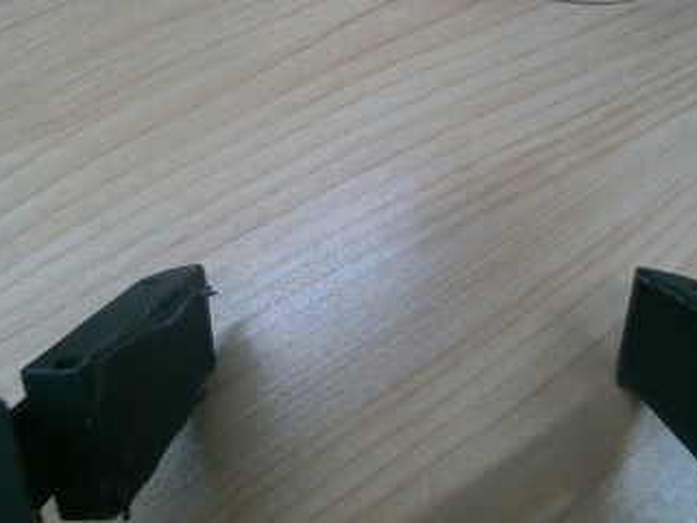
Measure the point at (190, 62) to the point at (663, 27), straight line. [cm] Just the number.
14.5
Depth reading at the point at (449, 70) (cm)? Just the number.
13.6
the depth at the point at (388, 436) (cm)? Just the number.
9.3
